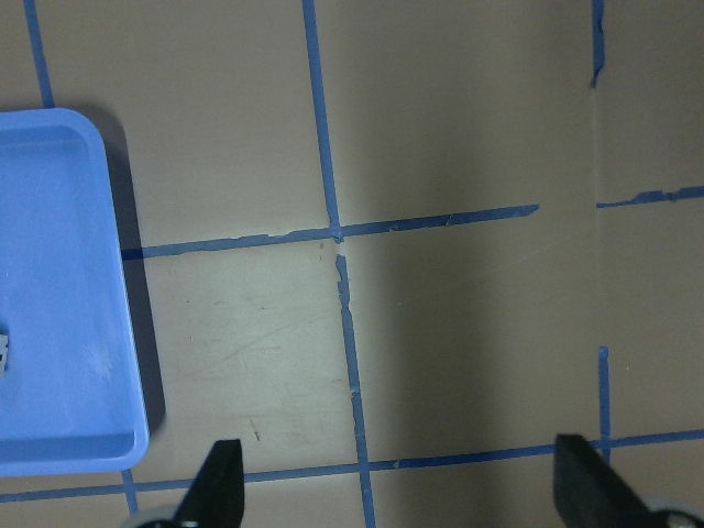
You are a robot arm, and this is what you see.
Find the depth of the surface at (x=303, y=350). 49.0 cm.
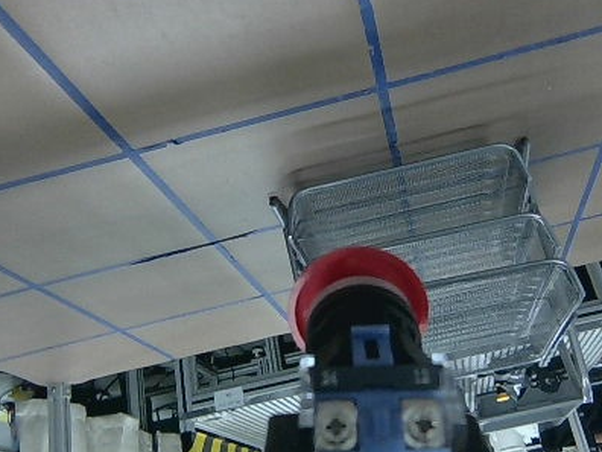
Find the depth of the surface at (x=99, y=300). 99.7 cm.
